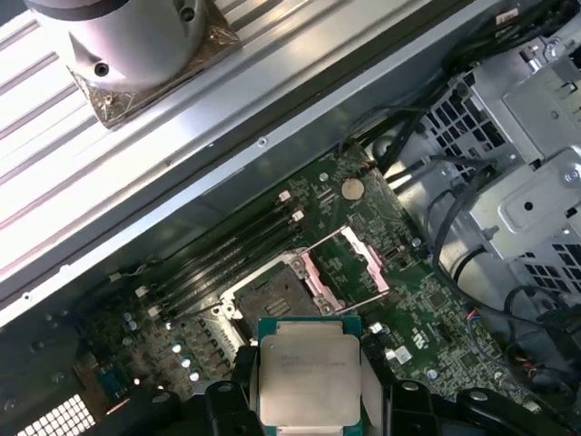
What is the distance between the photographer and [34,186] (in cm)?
35.4

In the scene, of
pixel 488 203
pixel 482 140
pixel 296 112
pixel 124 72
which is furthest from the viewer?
pixel 124 72

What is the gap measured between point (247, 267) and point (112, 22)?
221mm

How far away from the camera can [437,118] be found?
0.31 meters

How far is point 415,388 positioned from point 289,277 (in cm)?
20.7

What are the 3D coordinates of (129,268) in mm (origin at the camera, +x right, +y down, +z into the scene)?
(-130, 38, 294)

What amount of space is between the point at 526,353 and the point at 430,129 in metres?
0.22

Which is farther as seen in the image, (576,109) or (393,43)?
(576,109)

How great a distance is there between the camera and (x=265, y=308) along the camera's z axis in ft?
1.03

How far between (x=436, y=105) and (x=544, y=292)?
0.18 metres

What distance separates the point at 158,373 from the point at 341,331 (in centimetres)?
22.5

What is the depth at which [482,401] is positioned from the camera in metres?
0.10

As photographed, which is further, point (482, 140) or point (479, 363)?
point (479, 363)

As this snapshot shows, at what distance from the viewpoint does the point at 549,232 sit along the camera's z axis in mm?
237

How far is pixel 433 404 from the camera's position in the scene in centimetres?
10.8

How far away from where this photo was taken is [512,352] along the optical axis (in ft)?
1.02

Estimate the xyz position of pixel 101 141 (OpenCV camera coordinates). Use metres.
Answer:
(-0.186, -0.080, 0.356)

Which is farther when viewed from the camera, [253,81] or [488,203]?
[253,81]

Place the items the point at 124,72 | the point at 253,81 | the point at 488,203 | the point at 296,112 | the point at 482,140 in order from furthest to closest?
the point at 253,81 → the point at 124,72 → the point at 482,140 → the point at 488,203 → the point at 296,112

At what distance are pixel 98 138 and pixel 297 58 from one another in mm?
214

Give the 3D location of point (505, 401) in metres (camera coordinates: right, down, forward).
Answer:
(0.062, 0.051, 0.102)

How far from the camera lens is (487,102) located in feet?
0.81

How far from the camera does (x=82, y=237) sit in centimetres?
17.4
